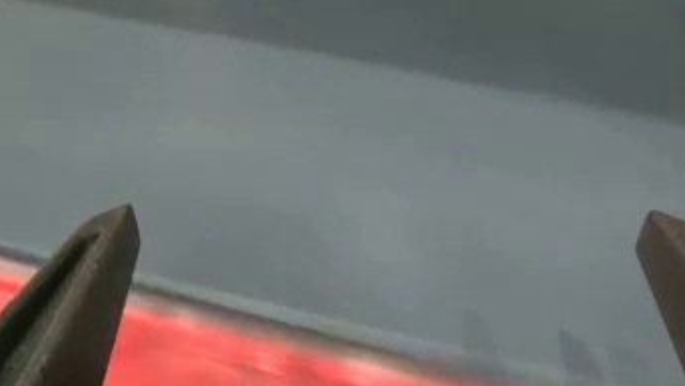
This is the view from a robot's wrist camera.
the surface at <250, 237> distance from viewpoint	257 millimetres
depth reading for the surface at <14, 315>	88 millimetres
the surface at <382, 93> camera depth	312 millimetres
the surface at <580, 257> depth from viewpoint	257 millimetres
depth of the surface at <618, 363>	227 millimetres
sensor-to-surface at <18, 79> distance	306 millimetres
